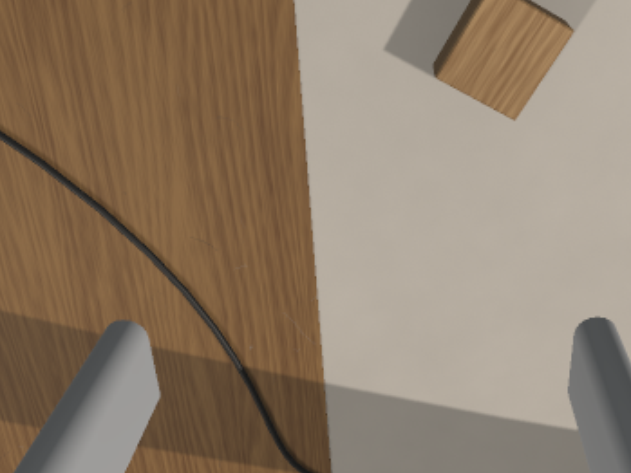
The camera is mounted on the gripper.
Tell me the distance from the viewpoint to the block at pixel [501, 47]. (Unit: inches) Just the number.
9.9
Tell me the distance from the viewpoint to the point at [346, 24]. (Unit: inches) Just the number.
10.8
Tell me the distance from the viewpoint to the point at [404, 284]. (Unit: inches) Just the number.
13.2
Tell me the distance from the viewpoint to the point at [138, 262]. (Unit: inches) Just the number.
13.5
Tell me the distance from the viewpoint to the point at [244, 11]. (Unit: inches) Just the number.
10.9
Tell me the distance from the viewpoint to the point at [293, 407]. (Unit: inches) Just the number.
15.0
